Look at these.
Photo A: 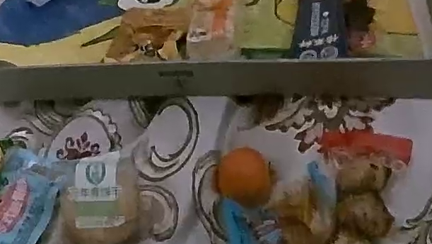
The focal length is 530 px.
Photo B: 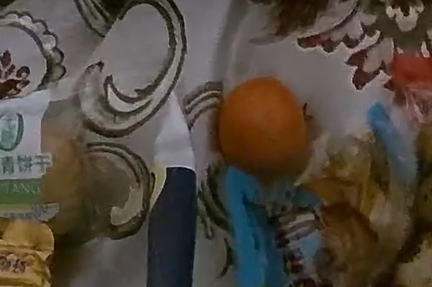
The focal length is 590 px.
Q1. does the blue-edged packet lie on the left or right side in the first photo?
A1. left

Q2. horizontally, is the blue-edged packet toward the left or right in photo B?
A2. right

